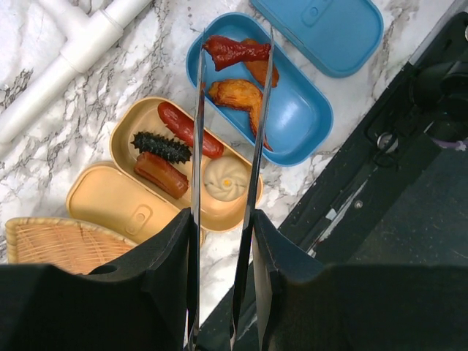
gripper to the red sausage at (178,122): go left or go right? That's left.
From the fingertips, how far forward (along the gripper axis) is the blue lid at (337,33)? About 0.29m along the axis.
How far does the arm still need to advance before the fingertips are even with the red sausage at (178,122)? About 0.19m, forward only.
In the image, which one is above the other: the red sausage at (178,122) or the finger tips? The red sausage at (178,122) appears above the finger tips in the image.
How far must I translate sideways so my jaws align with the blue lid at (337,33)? 0.14m to the right or so.
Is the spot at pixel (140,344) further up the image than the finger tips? No.
